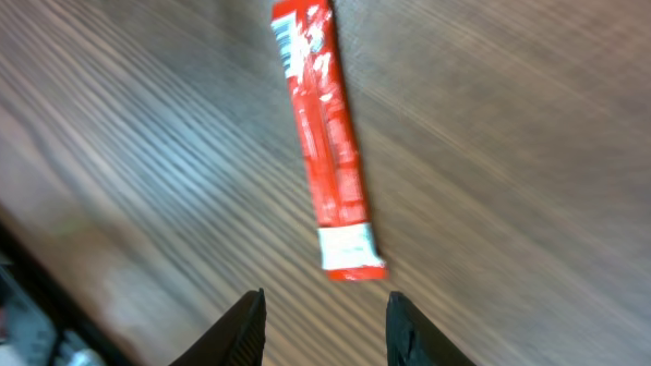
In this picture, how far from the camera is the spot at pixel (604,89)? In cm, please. The estimated depth of the spot at pixel (604,89) from the camera is 14.3 cm.
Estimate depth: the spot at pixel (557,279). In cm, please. Along the camera's viewing axis, the spot at pixel (557,279) is 16.3 cm out.
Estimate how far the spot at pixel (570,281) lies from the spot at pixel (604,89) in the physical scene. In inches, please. The actual distance between the spot at pixel (604,89) and the spot at pixel (570,281) is close to 3.4 in.
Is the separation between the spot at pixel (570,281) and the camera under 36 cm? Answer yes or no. yes
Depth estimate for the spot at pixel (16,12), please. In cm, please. Looking through the camera, the spot at pixel (16,12) is about 27.6 cm away.
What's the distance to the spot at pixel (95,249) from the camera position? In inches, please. The distance between the lens and the spot at pixel (95,249) is 11.4 in.
